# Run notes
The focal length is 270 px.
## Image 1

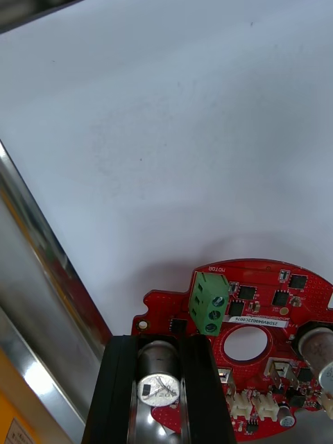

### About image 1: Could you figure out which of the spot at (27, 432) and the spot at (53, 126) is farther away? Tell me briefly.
The spot at (27, 432).

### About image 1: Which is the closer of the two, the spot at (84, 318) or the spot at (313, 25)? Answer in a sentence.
The spot at (313, 25) is closer.

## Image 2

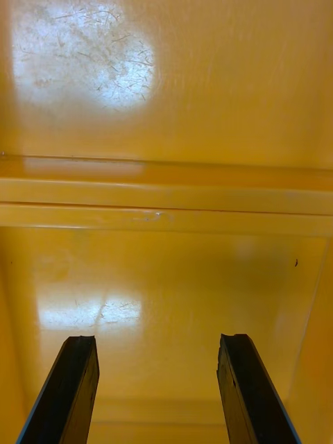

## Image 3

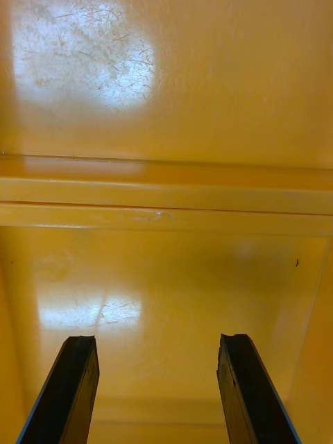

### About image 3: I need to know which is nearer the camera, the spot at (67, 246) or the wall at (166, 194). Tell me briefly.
Closer: the wall at (166, 194)

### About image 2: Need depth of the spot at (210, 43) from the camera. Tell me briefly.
Depth: 196 mm.

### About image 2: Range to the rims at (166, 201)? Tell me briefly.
Somewhere near 167 mm.

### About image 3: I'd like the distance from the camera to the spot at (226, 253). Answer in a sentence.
I'd say 248 mm.

